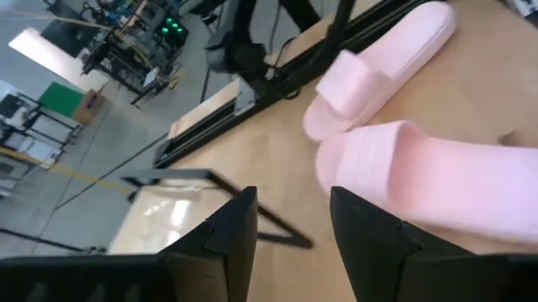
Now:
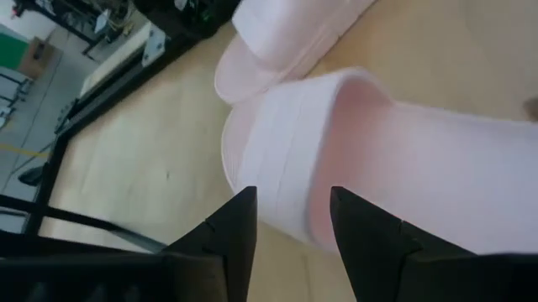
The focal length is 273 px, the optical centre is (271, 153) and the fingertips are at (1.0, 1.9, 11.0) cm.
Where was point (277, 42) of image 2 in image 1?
[352, 103]
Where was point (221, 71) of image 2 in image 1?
[307, 119]
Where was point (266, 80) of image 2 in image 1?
[342, 126]
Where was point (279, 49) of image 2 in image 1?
[353, 107]
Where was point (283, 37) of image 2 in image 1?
[356, 100]
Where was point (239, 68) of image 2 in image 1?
[322, 117]
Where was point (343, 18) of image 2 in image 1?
[390, 89]
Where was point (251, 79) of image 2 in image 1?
[332, 124]
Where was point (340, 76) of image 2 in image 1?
[398, 125]
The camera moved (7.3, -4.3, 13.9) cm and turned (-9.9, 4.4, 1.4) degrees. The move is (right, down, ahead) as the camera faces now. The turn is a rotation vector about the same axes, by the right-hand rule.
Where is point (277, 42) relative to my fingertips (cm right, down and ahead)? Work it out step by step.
Match in image 1: (352, 103)
Lens distortion: small
Without the rotation = (352, 103) rotated by (9.9, -4.4, -1.4) degrees = (331, 52)
Parallax in x = 331 - 277 = 54 px
Pixels from centre = 331 - 271 = 60 px
Depth = (focal length · move right - pixels from centre · move ahead) / parallax = (273 · 7.3 - 60 · 13.9) / 54 = (1992.9 - 834) / 54 = 1158.9 / 54 = 21.5 cm
Right of the camera = (x - centre x) · depth / focal length = (277 - 271) · 21.5 / 273 = 0.5 cm
Down from the camera = (y - centre y) · depth / focal length = (42 - 153) · 21.5 / 273 = -8.7 cm
From the fingertips = (right, down, depth) - fingertips = (0.5, -8.7, 21.5) - (1.0, 1.9, 11.0) = (-0.5, -10.6, 10.5) cm
Between the fingers? no
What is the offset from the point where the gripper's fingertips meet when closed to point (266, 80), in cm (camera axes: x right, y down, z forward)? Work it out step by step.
Match in image 1: (342, 126)
Lens distortion: small
Without the rotation = (342, 126) rotated by (9.9, -4.4, -1.4) degrees = (321, 76)
Parallax in x = 321 - 266 = 55 px
Pixels from centre = 321 - 271 = 50 px
Depth = (focal length · move right - pixels from centre · move ahead) / parallax = (273 · 7.3 - 50 · 13.9) / 55 = (1992.9 - 695) / 55 = 1297.9 / 55 = 23.6 cm
Right of the camera = (x - centre x) · depth / focal length = (266 - 271) · 23.6 / 273 = -0.4 cm
Down from the camera = (y - centre y) · depth / focal length = (80 - 153) · 23.6 / 273 = -6.3 cm
From the fingertips = (right, down, depth) - fingertips = (-0.4, -6.3, 23.6) - (1.0, 1.9, 11.0) = (-1.4, -8.2, 12.6) cm
Between the fingers? no
